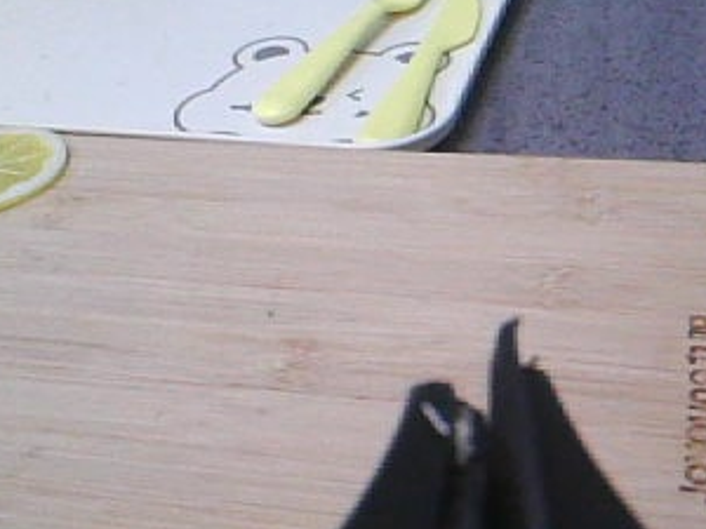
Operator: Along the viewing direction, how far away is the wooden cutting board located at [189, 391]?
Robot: 13.8 inches
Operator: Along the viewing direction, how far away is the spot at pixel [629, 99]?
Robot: 18.9 inches
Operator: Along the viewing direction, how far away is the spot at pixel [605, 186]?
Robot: 15.8 inches
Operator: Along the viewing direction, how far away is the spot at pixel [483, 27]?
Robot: 21.1 inches
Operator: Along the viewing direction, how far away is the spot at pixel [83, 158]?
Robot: 18.2 inches
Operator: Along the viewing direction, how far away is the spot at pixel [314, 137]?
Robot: 18.9 inches
